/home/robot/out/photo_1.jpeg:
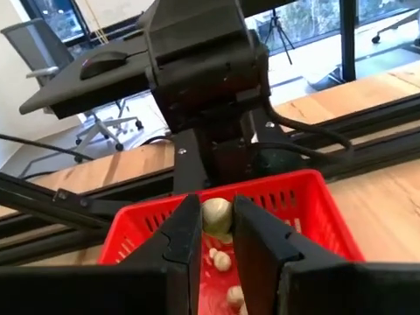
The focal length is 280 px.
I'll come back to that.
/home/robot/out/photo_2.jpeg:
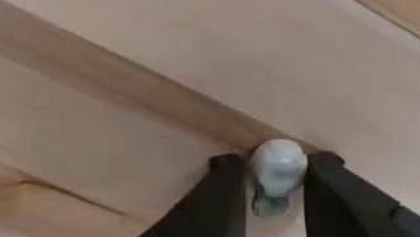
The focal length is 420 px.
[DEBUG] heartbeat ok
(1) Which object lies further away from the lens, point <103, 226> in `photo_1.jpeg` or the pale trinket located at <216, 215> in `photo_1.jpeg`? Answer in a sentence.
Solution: Of point <103, 226> in `photo_1.jpeg` and the pale trinket located at <216, 215> in `photo_1.jpeg`, the more distant from the viewpoint is point <103, 226> in `photo_1.jpeg`.
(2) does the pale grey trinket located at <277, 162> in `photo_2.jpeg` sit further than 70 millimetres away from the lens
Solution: Yes
